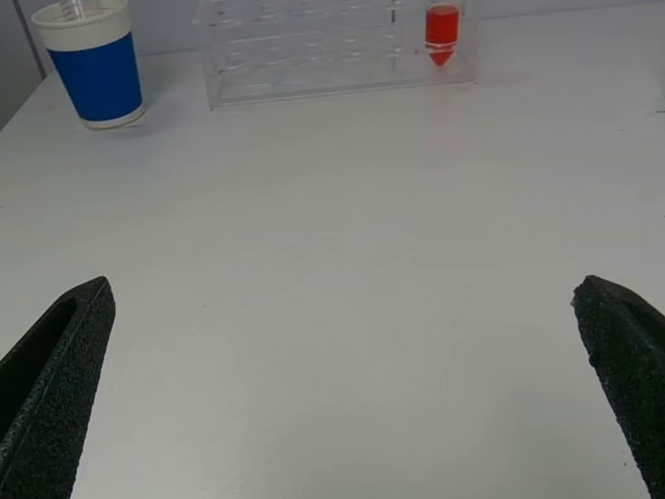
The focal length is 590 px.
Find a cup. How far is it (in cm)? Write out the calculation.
Location: (89, 44)
Endpoints: (58, 70), (134, 56)
Apparent size = √((134 − 58)² + (70 − 56)²) = 77 px
True size ≈ 6.5 cm
Distance from the camera = focal length × true size / apparent size = 590 × 6.5 / 77 = 49.8 cm
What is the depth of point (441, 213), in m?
0.373
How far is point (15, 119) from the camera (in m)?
0.572
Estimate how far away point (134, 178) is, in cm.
45.3
